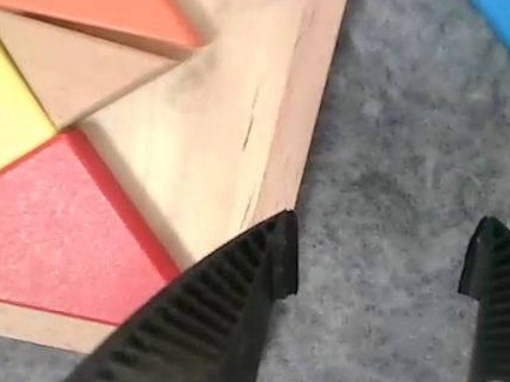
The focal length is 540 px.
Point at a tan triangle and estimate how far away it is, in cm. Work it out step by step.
Pixel: (76, 71)
Edges: (53, 121), (79, 32)
Size in pixels = √((79 − 53)² + (121 − 32)²) = 93 px
True size ≈ 2.3 cm
Depth = focal length × true size ÷ size in pixels = 540 × 2.3 ÷ 93 = 13.4 cm
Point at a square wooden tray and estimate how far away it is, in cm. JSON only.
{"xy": [207, 145], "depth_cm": 14.6}
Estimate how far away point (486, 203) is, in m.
0.153
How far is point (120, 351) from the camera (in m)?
0.083
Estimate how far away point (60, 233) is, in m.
0.140
